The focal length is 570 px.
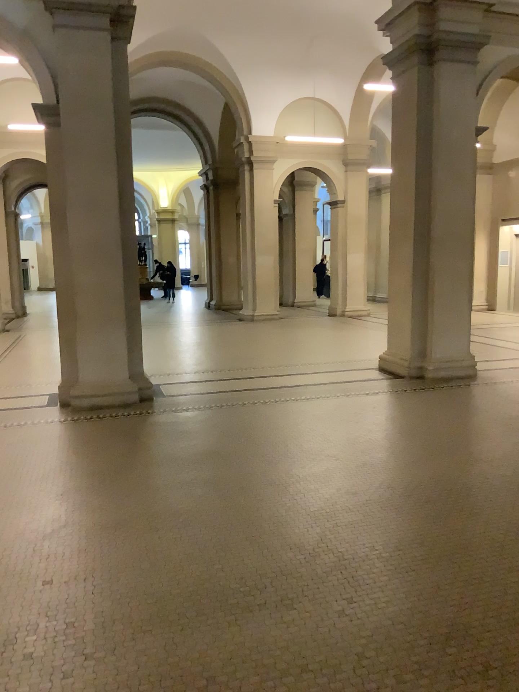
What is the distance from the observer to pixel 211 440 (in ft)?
16.1

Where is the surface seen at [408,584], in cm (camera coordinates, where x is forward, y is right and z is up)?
(271, 71, -116)

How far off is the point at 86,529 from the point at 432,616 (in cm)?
195

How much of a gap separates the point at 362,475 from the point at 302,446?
2.52 ft

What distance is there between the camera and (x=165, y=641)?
2344 millimetres

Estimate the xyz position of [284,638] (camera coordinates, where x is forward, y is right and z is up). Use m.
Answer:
(2.34, 0.10, -1.22)

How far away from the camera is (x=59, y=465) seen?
4.40 meters

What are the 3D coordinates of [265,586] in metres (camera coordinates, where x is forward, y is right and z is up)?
(2.71, 0.03, -1.17)

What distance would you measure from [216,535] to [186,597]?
608 mm

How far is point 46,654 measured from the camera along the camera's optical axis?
2273 mm

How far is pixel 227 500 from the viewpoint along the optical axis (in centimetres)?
371

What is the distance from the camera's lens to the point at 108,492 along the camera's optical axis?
12.7ft

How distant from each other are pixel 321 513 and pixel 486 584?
1.05m

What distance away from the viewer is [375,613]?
2.49 m

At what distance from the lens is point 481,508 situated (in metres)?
3.49

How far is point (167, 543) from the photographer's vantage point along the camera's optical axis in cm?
315
